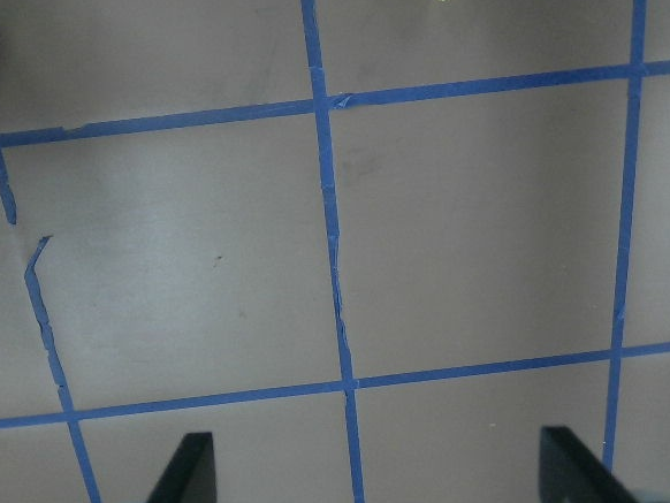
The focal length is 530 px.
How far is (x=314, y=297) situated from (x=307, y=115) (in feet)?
0.485

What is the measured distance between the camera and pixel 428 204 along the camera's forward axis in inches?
16.77

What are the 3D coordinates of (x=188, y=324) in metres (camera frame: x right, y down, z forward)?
(-0.123, 0.061, 0.448)

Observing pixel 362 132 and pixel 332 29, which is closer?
pixel 332 29

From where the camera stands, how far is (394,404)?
48.3 centimetres

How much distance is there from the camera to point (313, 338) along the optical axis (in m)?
0.458

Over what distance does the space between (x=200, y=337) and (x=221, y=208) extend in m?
0.115

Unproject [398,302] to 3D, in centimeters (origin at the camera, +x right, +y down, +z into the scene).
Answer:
(5.4, 4.3, 45.2)

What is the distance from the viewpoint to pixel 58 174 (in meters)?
0.404

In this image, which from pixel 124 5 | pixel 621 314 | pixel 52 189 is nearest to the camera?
pixel 124 5

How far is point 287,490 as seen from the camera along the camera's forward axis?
1.666ft

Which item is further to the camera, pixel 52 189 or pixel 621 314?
pixel 621 314

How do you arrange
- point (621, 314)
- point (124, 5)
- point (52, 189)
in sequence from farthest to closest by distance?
point (621, 314)
point (52, 189)
point (124, 5)

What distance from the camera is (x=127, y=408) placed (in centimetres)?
47.1

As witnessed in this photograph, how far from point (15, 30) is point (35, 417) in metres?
0.319

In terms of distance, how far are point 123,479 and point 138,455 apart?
32 millimetres

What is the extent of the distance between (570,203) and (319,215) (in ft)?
0.666

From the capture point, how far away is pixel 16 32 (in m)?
0.371

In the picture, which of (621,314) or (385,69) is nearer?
(385,69)

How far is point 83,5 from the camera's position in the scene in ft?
1.208

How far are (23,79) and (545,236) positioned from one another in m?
0.416

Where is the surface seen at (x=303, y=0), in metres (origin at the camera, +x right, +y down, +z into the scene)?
(-0.022, -0.176, 0.374)

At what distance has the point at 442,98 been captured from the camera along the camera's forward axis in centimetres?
40.1
